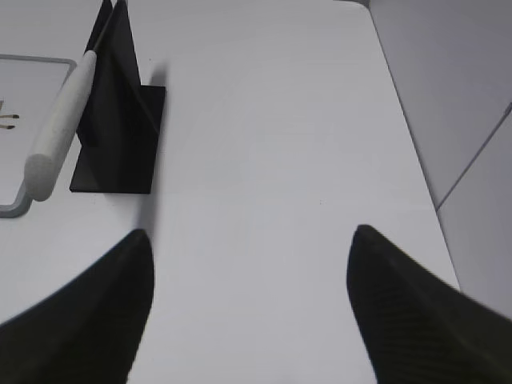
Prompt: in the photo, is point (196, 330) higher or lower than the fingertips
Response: lower

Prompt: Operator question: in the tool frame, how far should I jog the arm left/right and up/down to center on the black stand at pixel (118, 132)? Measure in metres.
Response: left 0.125m and down 0.044m

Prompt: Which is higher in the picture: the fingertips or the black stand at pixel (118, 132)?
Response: the black stand at pixel (118, 132)

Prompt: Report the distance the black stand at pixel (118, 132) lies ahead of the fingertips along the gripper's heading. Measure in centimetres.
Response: 26.7cm

